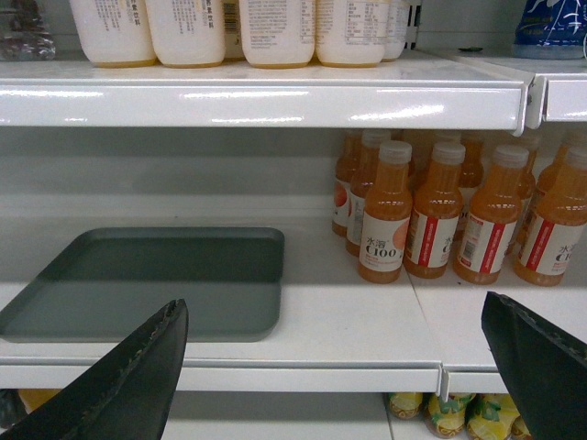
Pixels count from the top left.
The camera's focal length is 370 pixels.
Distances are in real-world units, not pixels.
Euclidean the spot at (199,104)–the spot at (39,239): 52.5 cm
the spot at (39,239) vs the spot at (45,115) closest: the spot at (45,115)
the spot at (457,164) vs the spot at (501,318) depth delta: 37.6 cm
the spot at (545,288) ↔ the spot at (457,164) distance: 23.1 cm
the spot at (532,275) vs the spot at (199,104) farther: the spot at (532,275)
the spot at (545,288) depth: 52.0 cm
